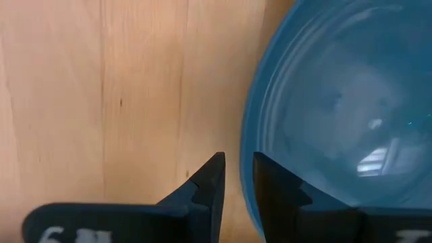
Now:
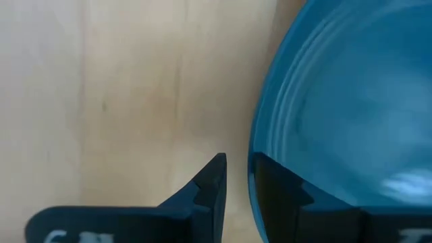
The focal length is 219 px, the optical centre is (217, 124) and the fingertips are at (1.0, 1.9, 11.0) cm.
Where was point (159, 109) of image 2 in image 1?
[165, 107]
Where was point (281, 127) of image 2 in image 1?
[268, 127]
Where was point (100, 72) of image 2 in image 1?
[116, 73]
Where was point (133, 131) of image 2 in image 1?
[145, 126]
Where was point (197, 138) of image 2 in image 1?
[197, 132]
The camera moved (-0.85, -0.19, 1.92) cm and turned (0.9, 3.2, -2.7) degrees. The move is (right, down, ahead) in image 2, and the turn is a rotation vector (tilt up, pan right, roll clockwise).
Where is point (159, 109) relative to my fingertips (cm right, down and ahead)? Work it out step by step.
Match in image 1: (165, 107)
Lens distortion: small
Corrected for the turn = (165, 107) rotated by (-0.9, -3.2, 2.7) degrees = (153, 107)
Shift in x = 153 - 159 = -6 px, too small to triangulate
Estimated depth ≈ 11.9 cm
Right of the camera = (x - centre x) * depth / focal length = (159 - 217) * 11.9 / 219 = -3.2 cm
Down from the camera = (y - centre y) * depth / focal length = (109 - 124) * 11.9 / 219 = -0.8 cm
From the fingertips = (right, down, depth) - fingertips = (-3.2, -0.8, 11.9) - (1.0, 1.9, 11.0) = (-4.2, -2.7, 0.9) cm
Between the fingers? no
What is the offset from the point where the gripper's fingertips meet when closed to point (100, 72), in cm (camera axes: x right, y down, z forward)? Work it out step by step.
Match in image 1: (116, 73)
Lens distortion: small
Corrected for the turn = (116, 73) rotated by (-0.9, -3.2, 2.7) degrees = (104, 70)
Shift in x = 104 - 100 = 4 px, too small to triangulate
Estimated depth ≈ 10.6 cm
Right of the camera = (x - centre x) * depth / focal length = (100 - 217) * 10.6 / 219 = -5.7 cm
Down from the camera = (y - centre y) * depth / focal length = (72 - 124) * 10.6 / 219 = -2.5 cm
From the fingertips = (right, down, depth) - fingertips = (-5.7, -2.5, 10.6) - (1.0, 1.9, 11.0) = (-6.7, -4.4, -0.4) cm
Between the fingers? no
